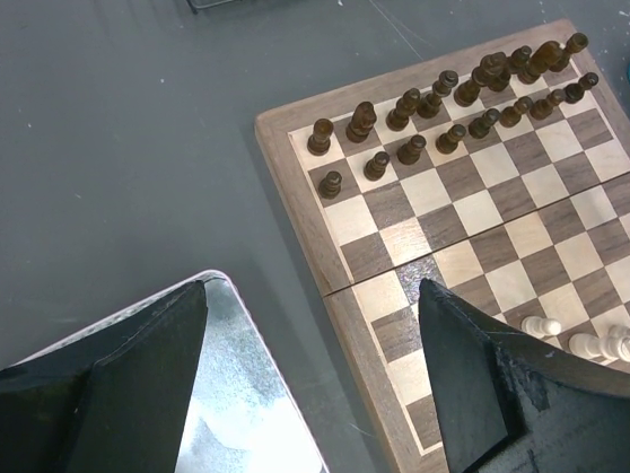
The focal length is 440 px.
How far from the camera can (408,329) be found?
0.999ft

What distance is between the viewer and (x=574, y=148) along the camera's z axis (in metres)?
0.35

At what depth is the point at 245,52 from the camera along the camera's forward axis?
0.36m

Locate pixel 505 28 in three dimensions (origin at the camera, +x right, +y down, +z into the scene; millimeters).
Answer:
(172, -188, 398)

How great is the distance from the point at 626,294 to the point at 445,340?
0.29 meters

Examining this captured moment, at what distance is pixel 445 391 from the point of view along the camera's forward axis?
11.9 centimetres

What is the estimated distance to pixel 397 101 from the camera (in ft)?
1.02

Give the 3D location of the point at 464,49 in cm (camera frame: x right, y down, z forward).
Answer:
(12.2, -15.3, 36.1)

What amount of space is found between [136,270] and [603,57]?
446 mm

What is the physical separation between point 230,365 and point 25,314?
147 mm

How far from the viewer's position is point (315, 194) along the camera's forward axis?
1.040 feet

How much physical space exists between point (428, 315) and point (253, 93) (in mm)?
274

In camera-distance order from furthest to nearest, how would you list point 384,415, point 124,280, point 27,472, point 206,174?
point 206,174 > point 124,280 > point 384,415 > point 27,472

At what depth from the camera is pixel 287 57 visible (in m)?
0.37

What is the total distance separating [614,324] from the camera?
1.065 ft

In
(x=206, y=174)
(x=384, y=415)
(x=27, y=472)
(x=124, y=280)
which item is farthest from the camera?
(x=206, y=174)

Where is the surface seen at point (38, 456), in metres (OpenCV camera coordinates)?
(-0.039, 0.031, 0.061)

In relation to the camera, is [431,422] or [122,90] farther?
[122,90]

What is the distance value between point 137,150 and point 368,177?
0.18m

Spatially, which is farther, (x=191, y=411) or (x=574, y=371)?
(x=191, y=411)

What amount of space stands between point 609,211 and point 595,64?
0.424 feet

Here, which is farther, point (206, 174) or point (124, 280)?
point (206, 174)

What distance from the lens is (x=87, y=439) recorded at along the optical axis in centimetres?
7.3
